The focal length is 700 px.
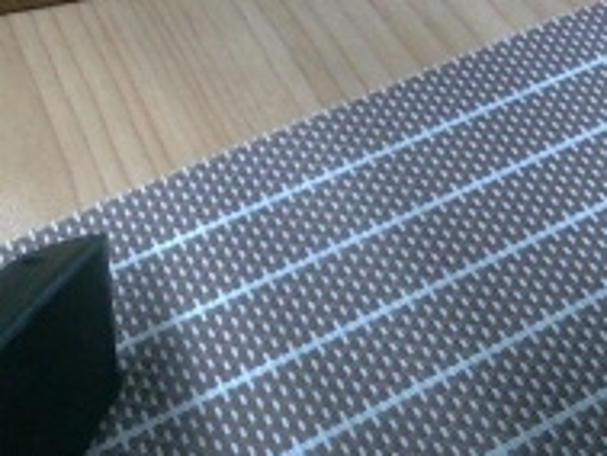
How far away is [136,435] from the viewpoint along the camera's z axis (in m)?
0.098

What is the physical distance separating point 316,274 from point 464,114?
0.041 metres

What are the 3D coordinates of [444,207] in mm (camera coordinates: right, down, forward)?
(23, -3, 115)

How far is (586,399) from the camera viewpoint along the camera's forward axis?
99 millimetres

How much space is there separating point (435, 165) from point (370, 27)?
3.3 centimetres

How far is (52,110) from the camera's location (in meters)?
0.127

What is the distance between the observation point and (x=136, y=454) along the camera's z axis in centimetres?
9.7

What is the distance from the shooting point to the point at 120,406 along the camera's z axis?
3.95 inches

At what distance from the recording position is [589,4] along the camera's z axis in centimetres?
13.6

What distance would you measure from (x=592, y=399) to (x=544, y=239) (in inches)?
1.04

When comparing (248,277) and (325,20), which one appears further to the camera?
(325,20)

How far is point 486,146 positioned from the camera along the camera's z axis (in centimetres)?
12.1

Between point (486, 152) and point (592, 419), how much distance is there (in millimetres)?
47

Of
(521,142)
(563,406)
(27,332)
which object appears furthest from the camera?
(521,142)

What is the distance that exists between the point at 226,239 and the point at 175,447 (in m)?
0.034

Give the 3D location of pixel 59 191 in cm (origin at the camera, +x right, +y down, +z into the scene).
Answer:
(-4.1, -0.6, 11.9)

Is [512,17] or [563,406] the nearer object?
[563,406]

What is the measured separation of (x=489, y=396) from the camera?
0.326ft

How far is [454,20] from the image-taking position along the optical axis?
0.135 m

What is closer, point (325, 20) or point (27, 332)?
point (27, 332)

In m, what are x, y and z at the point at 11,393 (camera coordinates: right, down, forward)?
(-0.029, 0.016, 0.069)

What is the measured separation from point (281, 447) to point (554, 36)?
0.092 m

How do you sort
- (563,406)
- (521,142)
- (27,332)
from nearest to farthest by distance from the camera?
(27,332) < (563,406) < (521,142)
